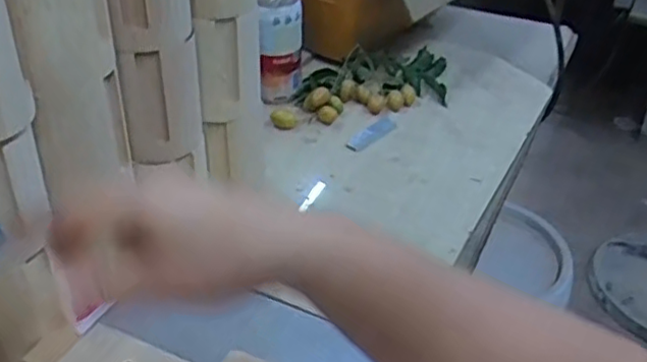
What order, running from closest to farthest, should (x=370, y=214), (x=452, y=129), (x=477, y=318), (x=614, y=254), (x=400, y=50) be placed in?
(x=477, y=318) → (x=370, y=214) → (x=452, y=129) → (x=400, y=50) → (x=614, y=254)

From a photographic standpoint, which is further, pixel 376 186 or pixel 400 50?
pixel 400 50

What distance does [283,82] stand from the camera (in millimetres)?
823

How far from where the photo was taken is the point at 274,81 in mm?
815

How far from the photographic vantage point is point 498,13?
1103mm

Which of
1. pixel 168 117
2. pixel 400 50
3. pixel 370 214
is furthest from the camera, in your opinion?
pixel 400 50

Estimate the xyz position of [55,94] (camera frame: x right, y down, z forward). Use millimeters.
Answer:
(-178, -58, 447)

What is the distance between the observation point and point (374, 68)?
2.822 feet

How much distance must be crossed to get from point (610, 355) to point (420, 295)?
9.5 centimetres

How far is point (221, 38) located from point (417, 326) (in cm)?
35.3

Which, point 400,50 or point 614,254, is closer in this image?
point 400,50

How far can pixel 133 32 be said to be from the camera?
49.1cm

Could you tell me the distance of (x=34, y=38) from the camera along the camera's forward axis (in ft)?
1.39

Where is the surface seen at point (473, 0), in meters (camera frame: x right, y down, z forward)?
(0.247, -0.298, 1.099)

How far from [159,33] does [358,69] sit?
39.3cm

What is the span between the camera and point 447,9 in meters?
1.07

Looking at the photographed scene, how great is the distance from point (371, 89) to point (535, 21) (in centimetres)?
37.5

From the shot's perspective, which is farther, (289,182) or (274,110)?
(274,110)

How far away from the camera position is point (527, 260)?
1.09m

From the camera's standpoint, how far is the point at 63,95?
1.476 ft

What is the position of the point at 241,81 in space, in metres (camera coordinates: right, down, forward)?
(-0.074, -0.090, 0.605)

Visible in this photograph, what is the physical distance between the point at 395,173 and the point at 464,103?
173 millimetres

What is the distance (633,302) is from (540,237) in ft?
1.80
